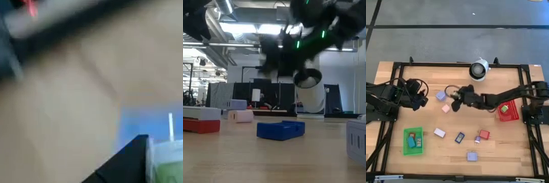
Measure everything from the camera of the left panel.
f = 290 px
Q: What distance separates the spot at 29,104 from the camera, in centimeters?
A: about 39.9 cm
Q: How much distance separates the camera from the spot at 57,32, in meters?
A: about 0.494 m
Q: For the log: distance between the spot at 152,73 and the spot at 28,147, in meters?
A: about 0.161 m
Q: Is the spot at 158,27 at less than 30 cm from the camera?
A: no
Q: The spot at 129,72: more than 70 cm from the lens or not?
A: no
